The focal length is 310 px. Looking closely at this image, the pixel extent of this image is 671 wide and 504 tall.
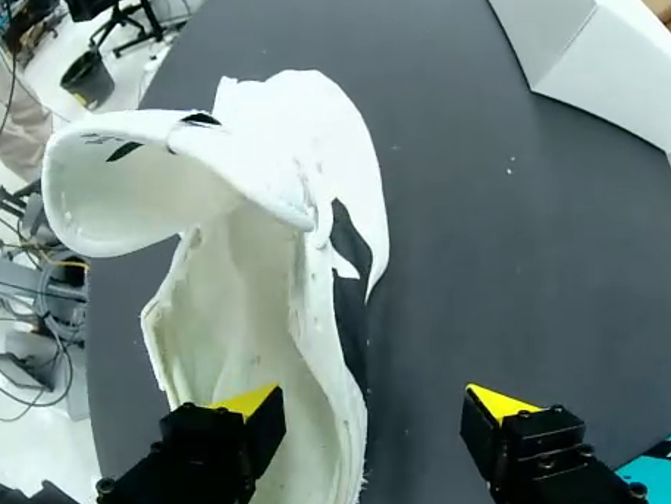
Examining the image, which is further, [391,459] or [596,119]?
[596,119]

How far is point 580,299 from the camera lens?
0.197 metres

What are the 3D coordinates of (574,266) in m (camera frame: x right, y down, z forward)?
(0.198, 0.008, 0.204)

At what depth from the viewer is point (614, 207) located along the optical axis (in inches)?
8.67

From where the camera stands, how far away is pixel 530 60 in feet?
0.791

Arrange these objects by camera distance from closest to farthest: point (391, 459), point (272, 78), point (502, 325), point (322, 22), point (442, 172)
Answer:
point (391, 459) → point (502, 325) → point (442, 172) → point (272, 78) → point (322, 22)

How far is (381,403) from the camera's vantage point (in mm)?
181

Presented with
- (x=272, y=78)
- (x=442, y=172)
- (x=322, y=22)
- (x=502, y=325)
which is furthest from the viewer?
(x=322, y=22)

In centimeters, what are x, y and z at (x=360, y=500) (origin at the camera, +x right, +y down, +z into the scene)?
(1.1, 16.8, 16.2)

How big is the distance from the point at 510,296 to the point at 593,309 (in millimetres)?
94

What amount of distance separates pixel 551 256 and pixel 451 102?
0.160m

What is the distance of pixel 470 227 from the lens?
0.694 ft

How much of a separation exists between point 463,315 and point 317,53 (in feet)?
0.873

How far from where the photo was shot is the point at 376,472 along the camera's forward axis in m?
0.168

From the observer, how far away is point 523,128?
23.9cm

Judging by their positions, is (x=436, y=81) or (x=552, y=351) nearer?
(x=552, y=351)

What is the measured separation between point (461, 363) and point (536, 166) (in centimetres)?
18.4

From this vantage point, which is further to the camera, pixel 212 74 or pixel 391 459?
pixel 212 74

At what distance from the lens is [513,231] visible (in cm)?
21.1

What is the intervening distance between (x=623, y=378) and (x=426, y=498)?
214mm

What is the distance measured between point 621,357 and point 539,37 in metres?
0.333

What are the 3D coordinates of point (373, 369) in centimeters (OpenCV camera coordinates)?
(2.3, 7.4, 18.7)

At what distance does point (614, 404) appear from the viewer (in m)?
0.170
